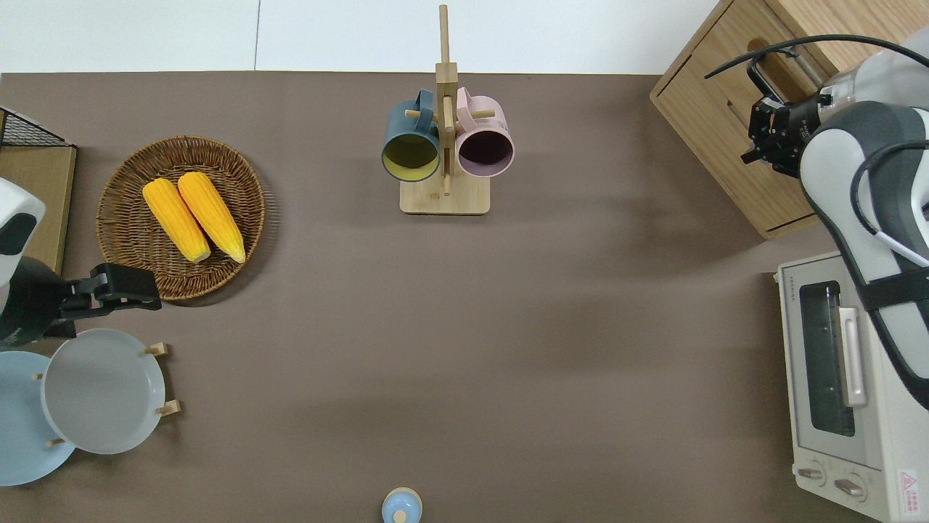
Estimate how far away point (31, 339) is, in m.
0.40
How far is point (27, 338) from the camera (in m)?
0.39
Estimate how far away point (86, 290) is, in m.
0.42
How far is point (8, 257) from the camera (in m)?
0.34
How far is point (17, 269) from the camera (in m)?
0.37
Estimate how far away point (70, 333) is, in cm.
51.2
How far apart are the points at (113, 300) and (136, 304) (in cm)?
1.9
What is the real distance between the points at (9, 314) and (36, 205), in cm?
8.4
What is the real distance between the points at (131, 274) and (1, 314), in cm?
9.9
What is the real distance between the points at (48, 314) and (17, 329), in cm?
2.3
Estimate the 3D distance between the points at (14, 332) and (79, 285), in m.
0.06
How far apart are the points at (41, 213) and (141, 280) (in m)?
0.13
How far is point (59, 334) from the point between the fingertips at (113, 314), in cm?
4.7
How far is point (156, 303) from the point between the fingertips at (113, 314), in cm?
5.1
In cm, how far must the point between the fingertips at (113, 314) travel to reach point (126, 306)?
6.7
